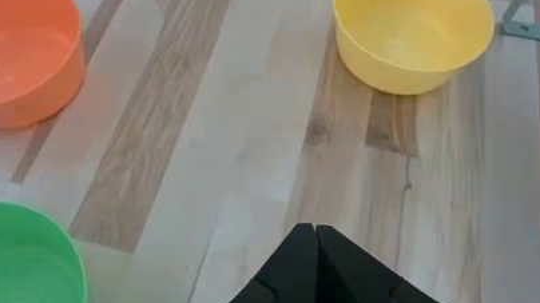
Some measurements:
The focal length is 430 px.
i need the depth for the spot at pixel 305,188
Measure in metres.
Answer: 0.299 metres
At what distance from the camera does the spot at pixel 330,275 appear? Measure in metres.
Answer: 0.081 metres
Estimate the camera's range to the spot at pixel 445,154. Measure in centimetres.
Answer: 31.6 centimetres
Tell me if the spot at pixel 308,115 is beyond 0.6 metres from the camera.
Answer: no
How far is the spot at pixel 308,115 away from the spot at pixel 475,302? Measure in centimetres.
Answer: 16.9 centimetres
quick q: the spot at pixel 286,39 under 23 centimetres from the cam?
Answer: no
